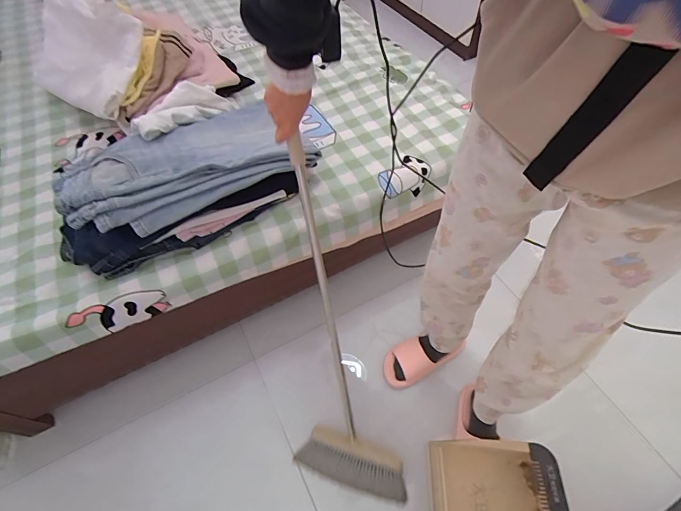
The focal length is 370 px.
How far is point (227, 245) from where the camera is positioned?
830 mm

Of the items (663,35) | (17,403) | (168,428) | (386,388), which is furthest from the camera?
(386,388)

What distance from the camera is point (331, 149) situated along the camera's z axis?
3.293 ft

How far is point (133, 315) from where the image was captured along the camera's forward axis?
0.783 metres

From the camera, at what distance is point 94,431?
37.69 inches

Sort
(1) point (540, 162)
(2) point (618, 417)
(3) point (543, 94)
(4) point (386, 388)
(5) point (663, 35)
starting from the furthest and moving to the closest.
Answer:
(4) point (386, 388) > (2) point (618, 417) > (1) point (540, 162) > (3) point (543, 94) > (5) point (663, 35)

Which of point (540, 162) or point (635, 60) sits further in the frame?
point (540, 162)

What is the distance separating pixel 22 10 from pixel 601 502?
112.61 inches

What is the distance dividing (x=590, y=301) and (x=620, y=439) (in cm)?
87.7

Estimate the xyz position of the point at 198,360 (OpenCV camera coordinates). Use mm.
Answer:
(-409, 303, 1059)

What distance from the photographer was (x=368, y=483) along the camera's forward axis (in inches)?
35.39

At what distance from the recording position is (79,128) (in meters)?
1.103

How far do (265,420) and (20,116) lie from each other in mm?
1184

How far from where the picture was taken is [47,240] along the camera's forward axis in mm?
834

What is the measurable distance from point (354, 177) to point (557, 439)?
1.022 metres

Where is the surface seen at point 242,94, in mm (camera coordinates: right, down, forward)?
(-315, -514, 1179)

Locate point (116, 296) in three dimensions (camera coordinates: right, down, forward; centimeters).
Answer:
(-45.3, 8.3, 74.6)

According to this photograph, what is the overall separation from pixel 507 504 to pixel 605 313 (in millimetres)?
479

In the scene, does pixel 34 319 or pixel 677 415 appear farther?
pixel 677 415

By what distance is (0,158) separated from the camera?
1.016 m

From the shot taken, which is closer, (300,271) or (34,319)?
(34,319)

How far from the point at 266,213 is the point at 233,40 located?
97.3cm

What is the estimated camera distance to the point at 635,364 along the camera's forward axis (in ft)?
3.983
